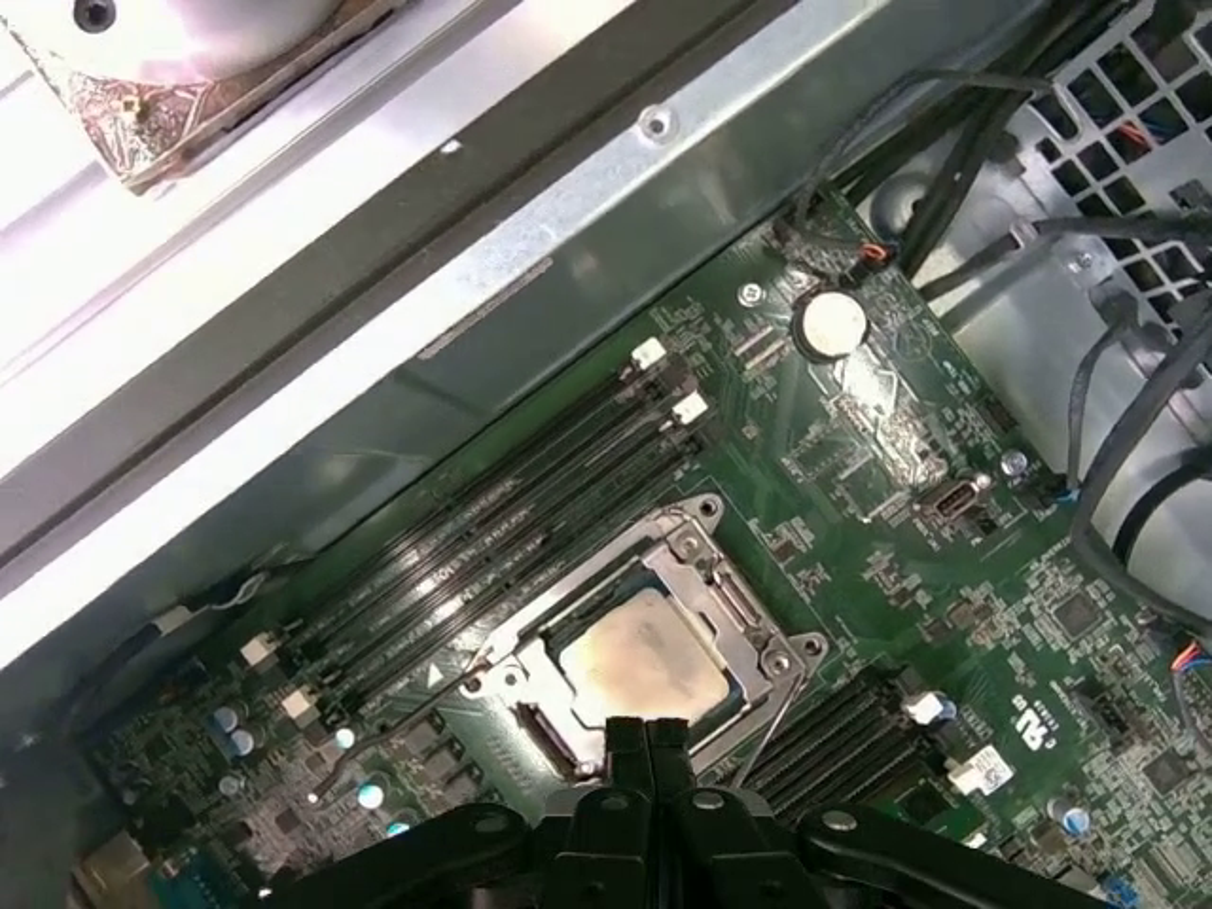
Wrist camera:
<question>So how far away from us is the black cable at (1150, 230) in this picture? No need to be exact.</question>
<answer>225mm</answer>
